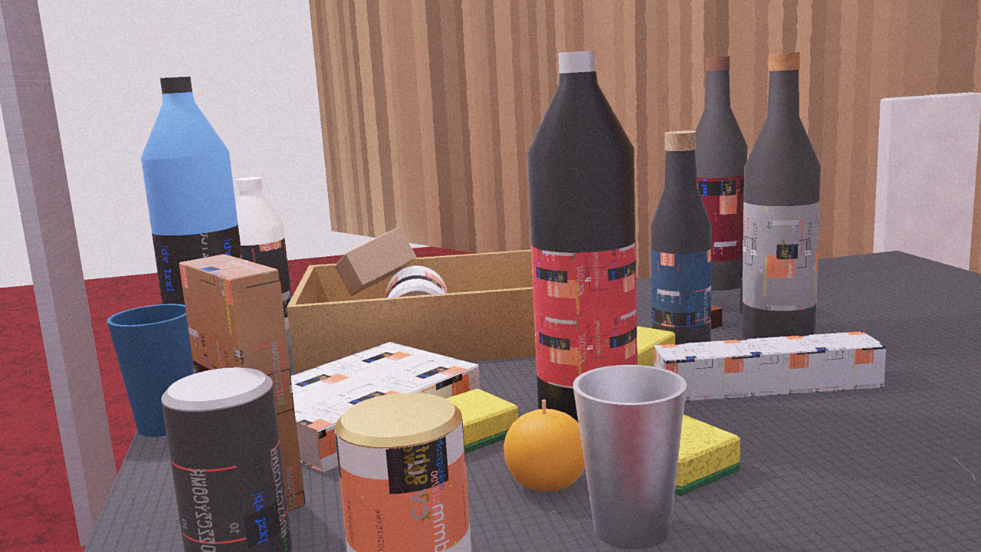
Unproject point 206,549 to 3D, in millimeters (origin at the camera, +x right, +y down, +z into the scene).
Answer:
(-172, 166, 527)

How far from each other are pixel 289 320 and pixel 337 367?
0.11 m

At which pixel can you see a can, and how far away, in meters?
(227, 462), 0.515 meters

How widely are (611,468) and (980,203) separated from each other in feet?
10.81

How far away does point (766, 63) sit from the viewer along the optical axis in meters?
3.77

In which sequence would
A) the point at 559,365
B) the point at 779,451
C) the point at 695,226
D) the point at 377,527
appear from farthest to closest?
1. the point at 695,226
2. the point at 559,365
3. the point at 779,451
4. the point at 377,527

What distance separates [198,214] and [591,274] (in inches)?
16.69

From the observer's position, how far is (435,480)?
1.580 feet

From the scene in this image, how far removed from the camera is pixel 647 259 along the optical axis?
442.1cm

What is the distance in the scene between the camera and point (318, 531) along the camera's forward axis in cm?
59.6

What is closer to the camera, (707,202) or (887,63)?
(707,202)

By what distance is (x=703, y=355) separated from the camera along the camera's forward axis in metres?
0.78

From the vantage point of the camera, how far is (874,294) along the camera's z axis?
1092 millimetres

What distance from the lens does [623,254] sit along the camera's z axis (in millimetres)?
705

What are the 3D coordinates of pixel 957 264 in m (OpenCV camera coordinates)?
(1.212, -0.031, 2.255)

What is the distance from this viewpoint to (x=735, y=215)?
1132mm

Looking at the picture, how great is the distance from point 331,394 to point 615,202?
0.959 ft

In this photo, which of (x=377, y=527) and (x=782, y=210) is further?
(x=782, y=210)
